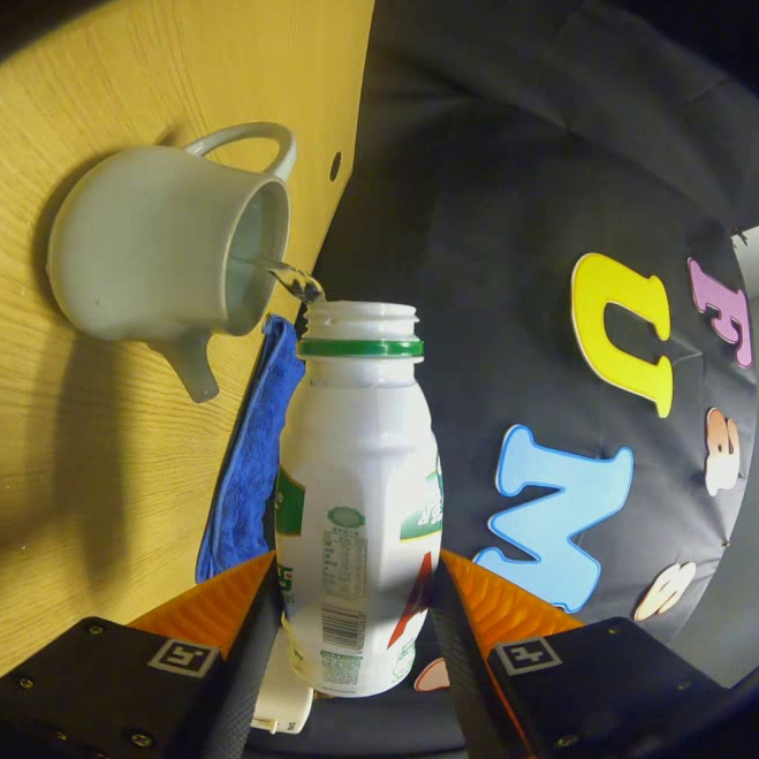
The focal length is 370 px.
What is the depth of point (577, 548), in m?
0.481
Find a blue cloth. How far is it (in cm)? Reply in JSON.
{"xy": [262, 403], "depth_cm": 32.2}
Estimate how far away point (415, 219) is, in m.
0.559
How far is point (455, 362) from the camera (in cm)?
51.4
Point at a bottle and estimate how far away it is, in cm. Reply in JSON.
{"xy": [358, 486], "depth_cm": 9.0}
